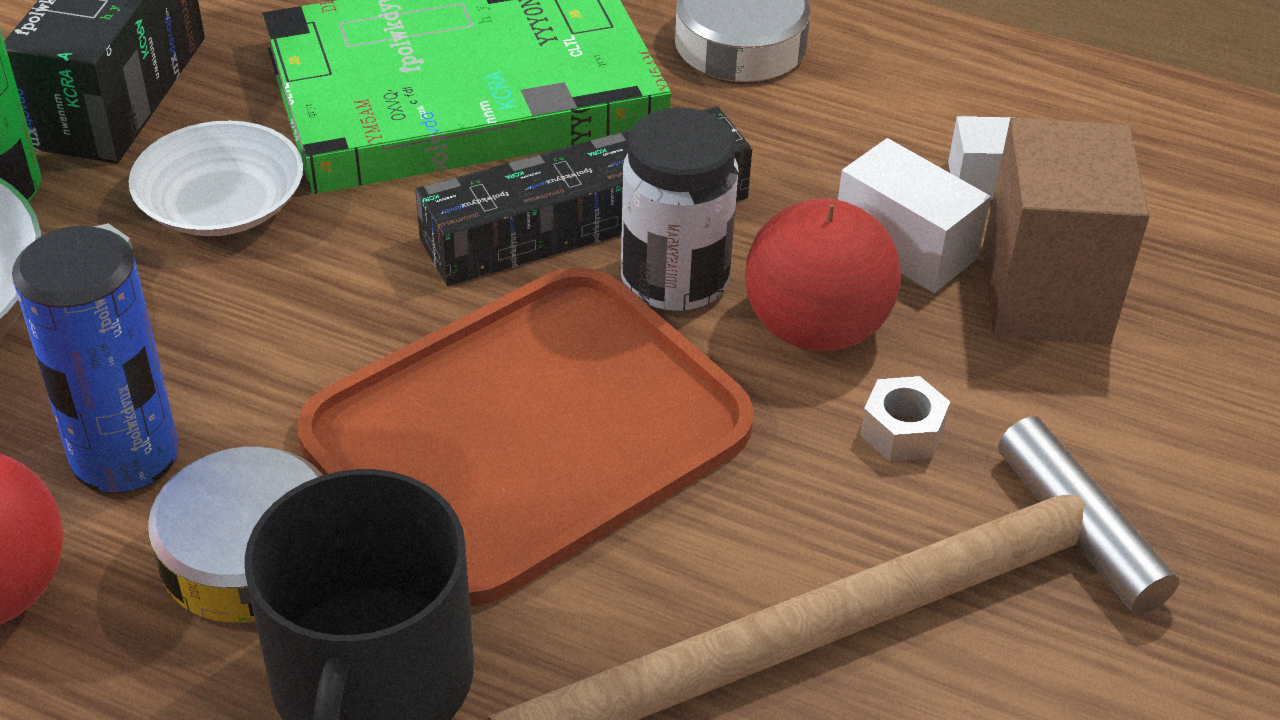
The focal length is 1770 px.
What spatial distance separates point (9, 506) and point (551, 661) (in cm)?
24.9

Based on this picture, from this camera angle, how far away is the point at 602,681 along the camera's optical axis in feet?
2.52

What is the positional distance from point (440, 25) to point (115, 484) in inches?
15.31

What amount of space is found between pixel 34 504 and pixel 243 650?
113 mm

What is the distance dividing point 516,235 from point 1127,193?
326mm

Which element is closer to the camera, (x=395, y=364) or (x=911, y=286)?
(x=395, y=364)

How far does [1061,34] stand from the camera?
96.57 inches

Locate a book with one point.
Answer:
[454,82]

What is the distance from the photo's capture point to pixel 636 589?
83.5 cm

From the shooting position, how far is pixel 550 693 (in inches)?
30.18

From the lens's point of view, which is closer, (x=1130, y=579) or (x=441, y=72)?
(x=1130, y=579)

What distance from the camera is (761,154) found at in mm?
1068

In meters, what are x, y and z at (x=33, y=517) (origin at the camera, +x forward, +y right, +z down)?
(0.781, -0.268, 0.070)

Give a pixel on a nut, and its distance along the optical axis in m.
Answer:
(906, 403), 0.912 m

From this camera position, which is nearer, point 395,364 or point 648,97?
point 395,364

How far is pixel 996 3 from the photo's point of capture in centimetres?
250.3

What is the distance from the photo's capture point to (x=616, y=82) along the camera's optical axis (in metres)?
1.07

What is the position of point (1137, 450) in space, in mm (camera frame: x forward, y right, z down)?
(905, 255, 46)

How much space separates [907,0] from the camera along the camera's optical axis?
3.899 ft
